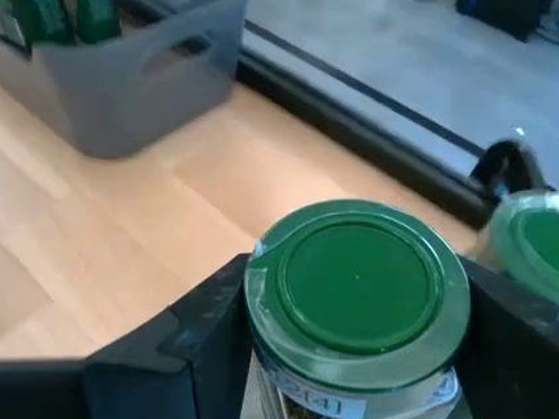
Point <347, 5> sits 2273 mm from the camera.
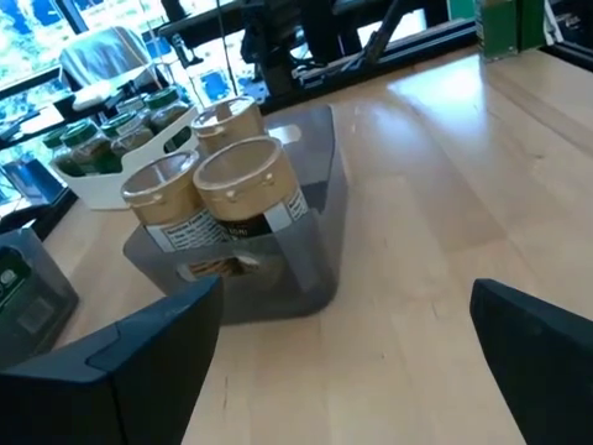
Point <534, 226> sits 270 mm from the camera.
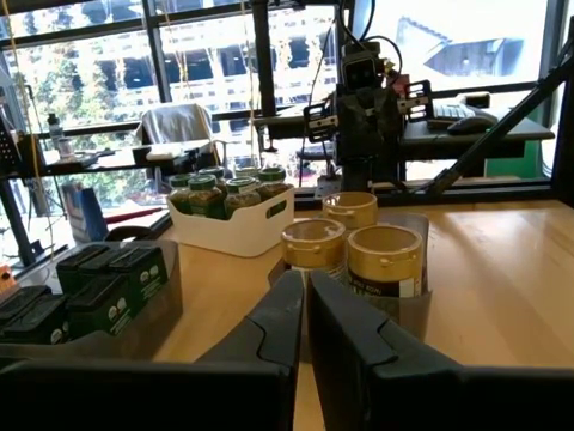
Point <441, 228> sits 612 mm from the camera.
